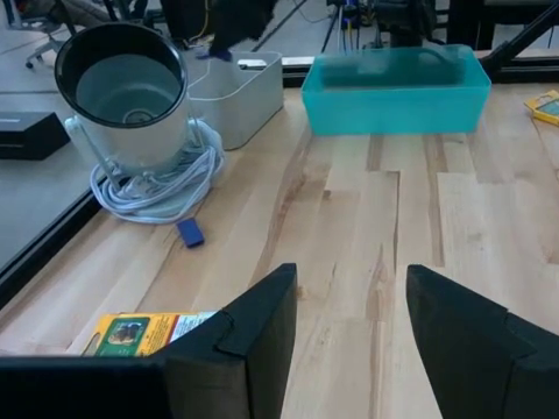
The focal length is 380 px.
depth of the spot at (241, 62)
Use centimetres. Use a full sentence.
The distance between the lens and the spot at (241, 62) is 71.1 cm.

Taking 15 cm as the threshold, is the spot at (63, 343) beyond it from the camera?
Yes

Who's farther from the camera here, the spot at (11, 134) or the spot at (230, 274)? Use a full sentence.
As for the spot at (11, 134) and the spot at (230, 274), the farther away is the spot at (11, 134).

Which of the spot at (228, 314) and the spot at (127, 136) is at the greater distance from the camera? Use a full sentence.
Of the spot at (228, 314) and the spot at (127, 136), the more remote from the camera is the spot at (127, 136).

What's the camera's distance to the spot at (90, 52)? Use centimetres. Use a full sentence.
Along the camera's viewing axis, the spot at (90, 52) is 38.3 cm out.

